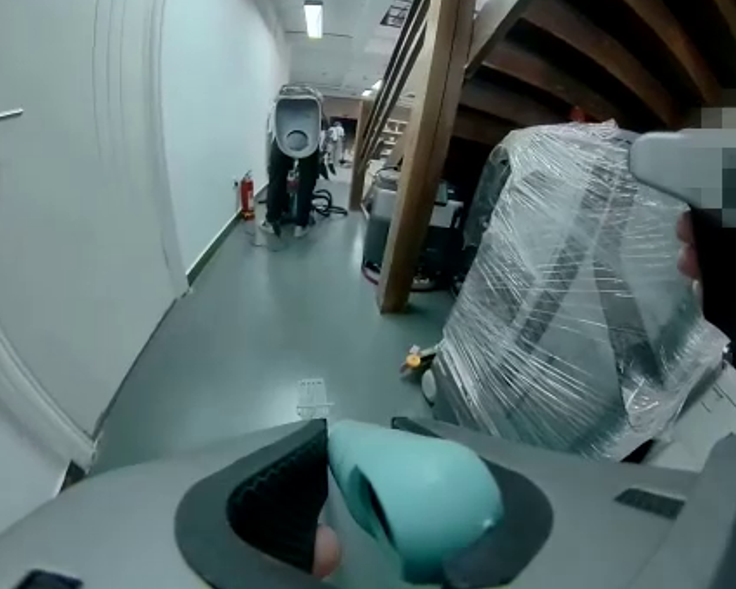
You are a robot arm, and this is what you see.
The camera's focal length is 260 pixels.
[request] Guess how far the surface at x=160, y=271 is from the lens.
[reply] 115.9 cm
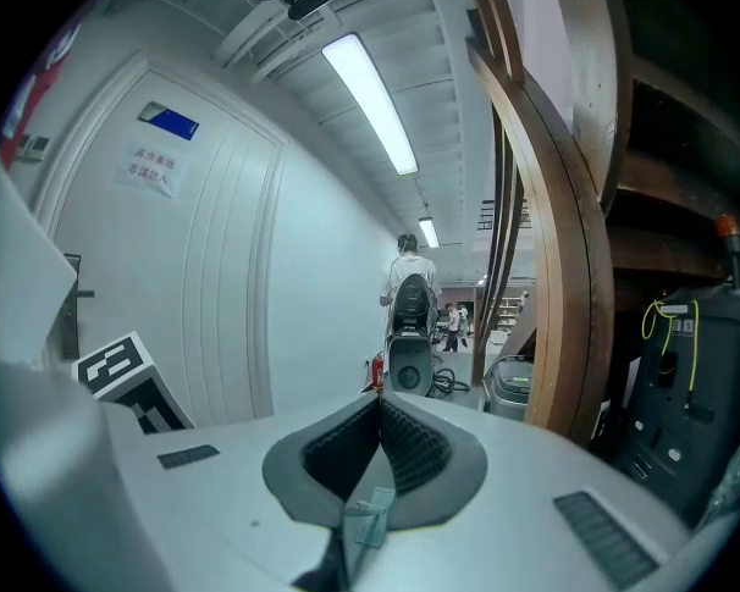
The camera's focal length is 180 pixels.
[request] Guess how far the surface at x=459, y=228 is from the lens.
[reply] 335.4 cm
